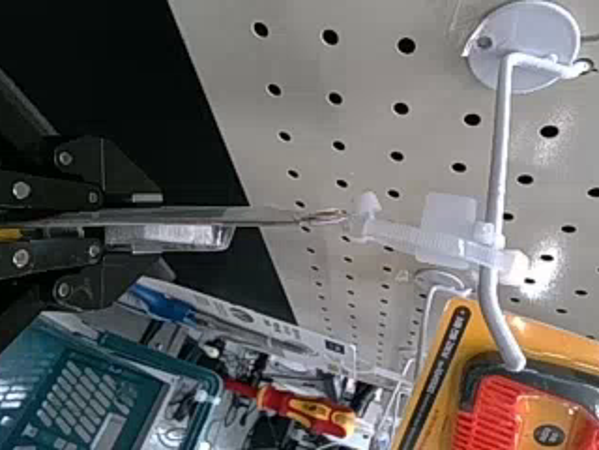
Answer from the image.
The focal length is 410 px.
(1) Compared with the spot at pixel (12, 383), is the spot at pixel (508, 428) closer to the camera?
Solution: yes
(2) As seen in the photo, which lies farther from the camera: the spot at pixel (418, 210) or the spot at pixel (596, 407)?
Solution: the spot at pixel (418, 210)
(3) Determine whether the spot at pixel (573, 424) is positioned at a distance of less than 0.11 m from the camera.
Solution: no
